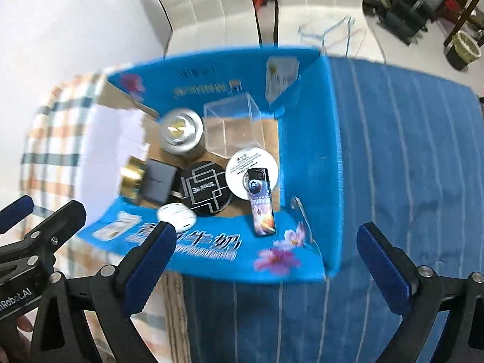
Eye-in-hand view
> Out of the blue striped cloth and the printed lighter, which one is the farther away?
The blue striped cloth.
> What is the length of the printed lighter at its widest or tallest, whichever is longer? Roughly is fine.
8 centimetres.
